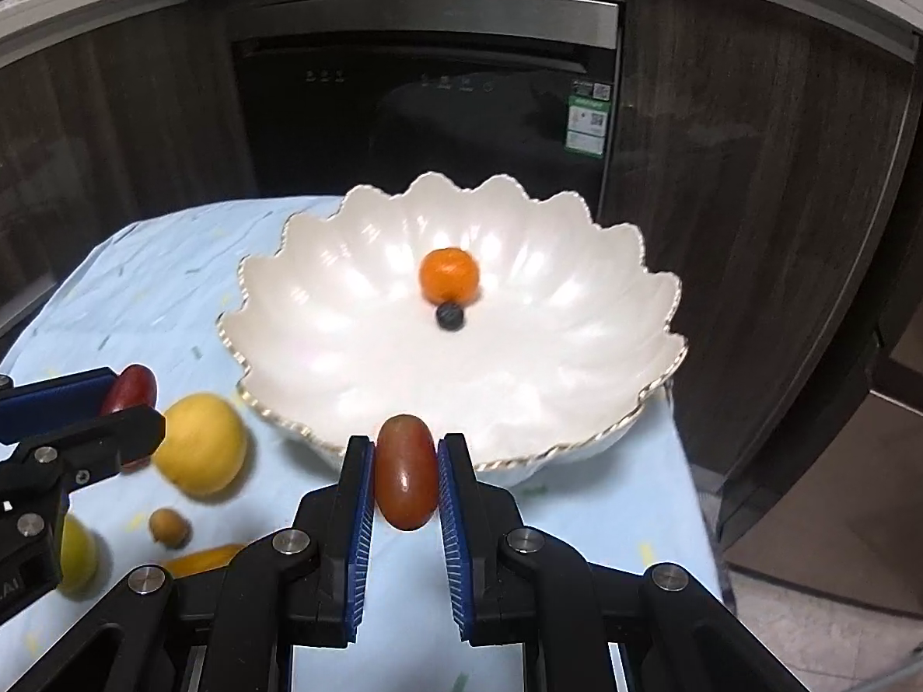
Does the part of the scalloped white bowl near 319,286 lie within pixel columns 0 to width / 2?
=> yes
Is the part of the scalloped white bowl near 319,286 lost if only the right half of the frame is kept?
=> yes
